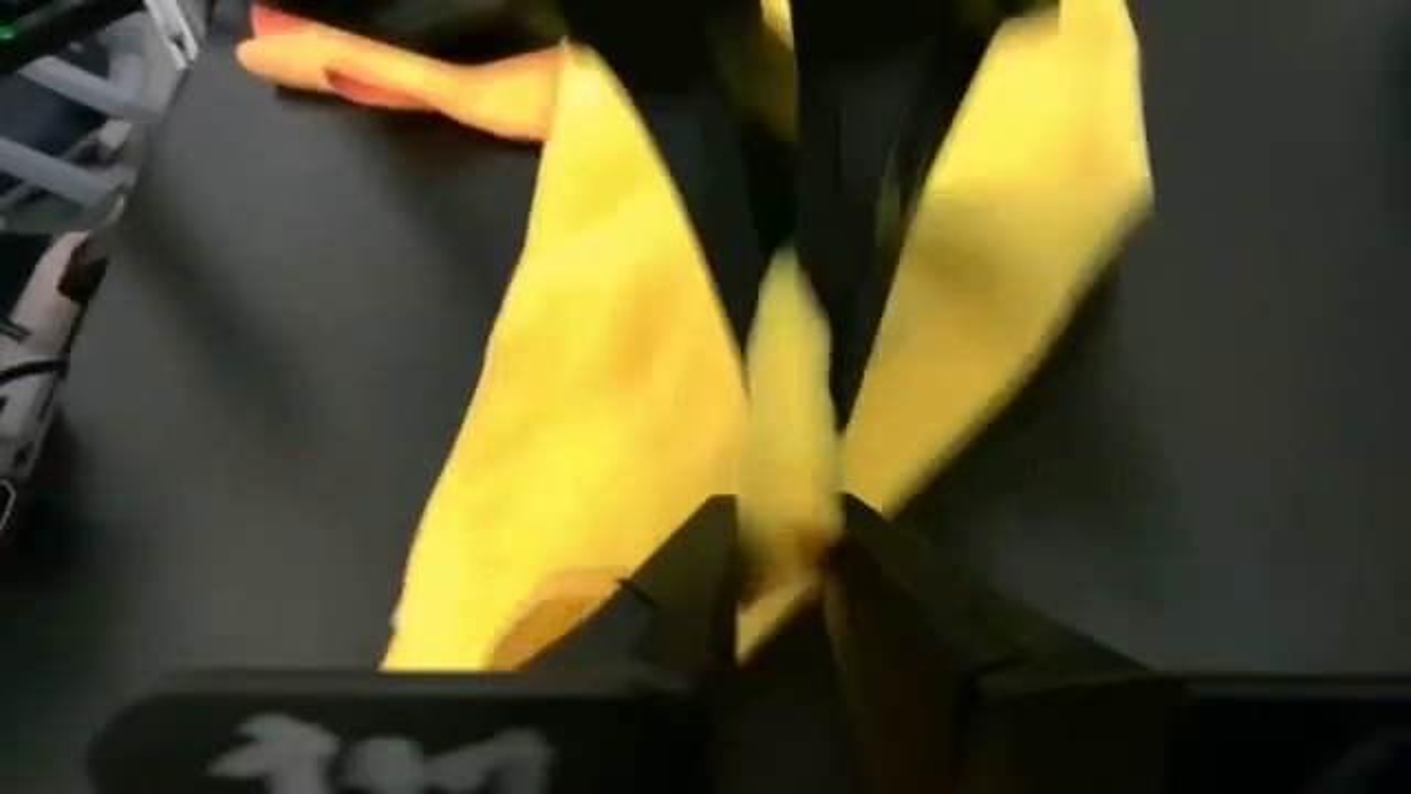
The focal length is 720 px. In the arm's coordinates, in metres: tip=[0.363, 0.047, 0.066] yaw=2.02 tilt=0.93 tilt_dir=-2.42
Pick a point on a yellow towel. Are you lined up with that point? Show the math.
Yellow towel: pixel (614, 431)
Spot straight below the gripper: (778, 522)
Error right in the image ≈ -0.063 m
Error up in the image ≈ 0.056 m
Image right, in the arm's axes = (cos(yaw), sin(yaw)) = (cos(2.02), sin(2.02)) = (-0.434, 0.901)
Image up, in the arm's axes = (-sin(yaw), cos(yaw)) = (-0.901, -0.434)
Move = error right × image right + error up × image up = -0.063 × (-0.434, 0.901) + 0.056 × (-0.901, -0.434) = (-0.023, -0.081) m
New position = tip + move = (0.363, 0.047) + (-0.023, -0.081) = (0.340, -0.034) m
Distance to move = √((-0.023)² + (-0.081)²) = 0.084 m
Lined up (within 0.02 m)? 0.084 ≥ 0.02, so no
